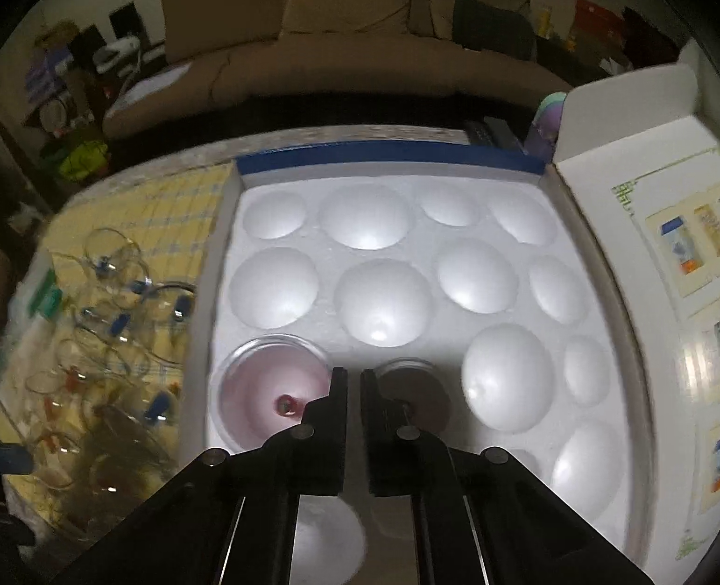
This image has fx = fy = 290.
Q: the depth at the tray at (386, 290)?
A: 16.2 cm
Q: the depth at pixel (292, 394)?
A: 13.9 cm
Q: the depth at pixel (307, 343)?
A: 14.5 cm
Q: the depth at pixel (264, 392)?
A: 13.7 cm
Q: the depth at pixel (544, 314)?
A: 15.6 cm
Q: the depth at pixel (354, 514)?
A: 10.5 cm
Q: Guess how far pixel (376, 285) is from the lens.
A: 16.3 cm
